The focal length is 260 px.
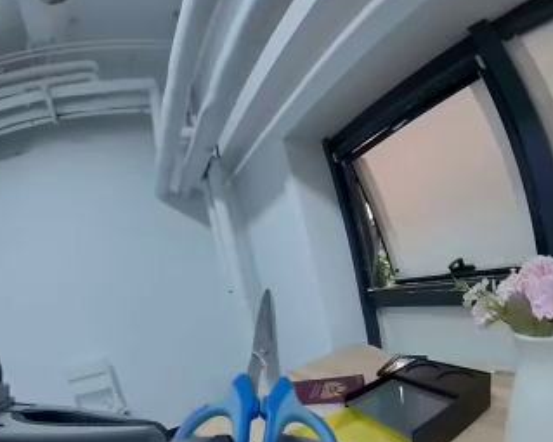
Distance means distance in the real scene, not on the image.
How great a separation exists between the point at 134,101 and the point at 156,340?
75.41 inches

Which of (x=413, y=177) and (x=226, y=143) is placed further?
(x=226, y=143)

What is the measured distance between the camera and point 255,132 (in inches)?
66.15

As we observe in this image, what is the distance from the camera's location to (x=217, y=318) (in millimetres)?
1961

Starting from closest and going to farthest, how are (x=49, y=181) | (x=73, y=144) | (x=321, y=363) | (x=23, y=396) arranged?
(x=321, y=363) → (x=23, y=396) → (x=49, y=181) → (x=73, y=144)

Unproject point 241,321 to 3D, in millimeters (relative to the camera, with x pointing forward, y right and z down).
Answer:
(1696, -238, 682)

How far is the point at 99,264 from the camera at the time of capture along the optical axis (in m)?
1.73

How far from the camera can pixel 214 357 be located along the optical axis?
1839 millimetres

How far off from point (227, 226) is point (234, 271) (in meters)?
0.32

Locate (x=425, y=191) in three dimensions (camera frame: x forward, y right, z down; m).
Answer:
(1.214, 0.701, -0.170)

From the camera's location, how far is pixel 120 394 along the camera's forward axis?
1.45 m

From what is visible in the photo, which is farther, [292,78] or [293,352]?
[293,352]

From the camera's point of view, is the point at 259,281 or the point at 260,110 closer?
the point at 260,110

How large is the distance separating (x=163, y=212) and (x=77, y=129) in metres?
1.10

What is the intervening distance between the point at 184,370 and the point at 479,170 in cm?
218.9

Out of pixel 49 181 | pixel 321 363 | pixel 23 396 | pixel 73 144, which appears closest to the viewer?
pixel 321 363

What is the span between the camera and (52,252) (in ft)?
5.27

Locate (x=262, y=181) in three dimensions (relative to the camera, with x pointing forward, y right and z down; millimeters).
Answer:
(1688, -84, -250)

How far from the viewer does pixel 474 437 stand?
1.005 ft

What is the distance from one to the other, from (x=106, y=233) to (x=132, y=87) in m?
1.13

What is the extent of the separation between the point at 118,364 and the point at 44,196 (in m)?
1.47

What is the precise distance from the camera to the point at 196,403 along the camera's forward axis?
164.8cm

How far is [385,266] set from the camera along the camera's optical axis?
1.45 metres
